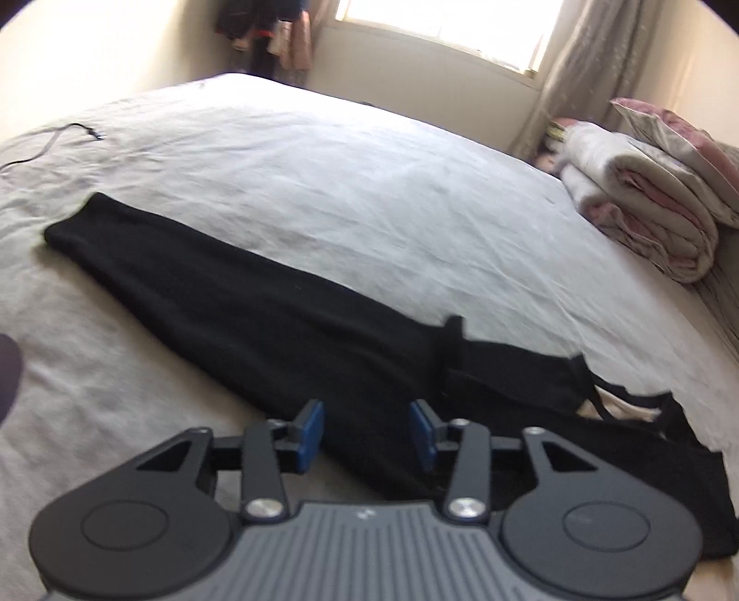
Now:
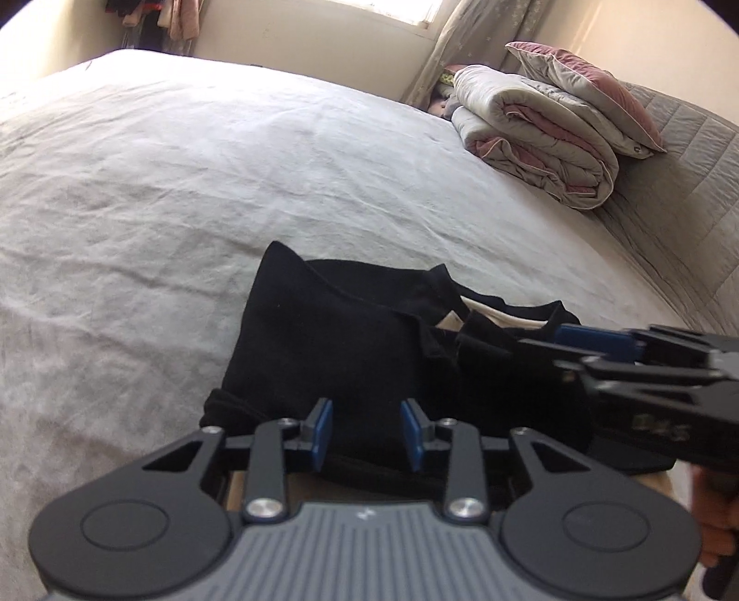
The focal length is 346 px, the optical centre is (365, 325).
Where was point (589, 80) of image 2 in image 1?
[694, 146]
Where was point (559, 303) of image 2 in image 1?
[670, 394]
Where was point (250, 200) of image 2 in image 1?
[404, 264]
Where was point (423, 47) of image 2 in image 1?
[529, 98]
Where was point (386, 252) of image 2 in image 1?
[531, 334]
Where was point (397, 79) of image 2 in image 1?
[505, 130]
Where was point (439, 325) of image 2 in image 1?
[578, 414]
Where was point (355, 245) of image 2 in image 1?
[505, 325]
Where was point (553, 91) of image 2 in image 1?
[659, 155]
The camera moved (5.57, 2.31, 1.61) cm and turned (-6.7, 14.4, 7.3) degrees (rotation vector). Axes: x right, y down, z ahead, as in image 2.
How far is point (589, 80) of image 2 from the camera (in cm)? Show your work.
Match in image 1: (694, 146)
Lens distortion: too large to triangulate
Depth by eye ≈ 62.5 cm
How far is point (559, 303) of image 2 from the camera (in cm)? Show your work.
Match in image 1: (670, 394)
Lens distortion: too large to triangulate
Depth by eye ≈ 32.5 cm
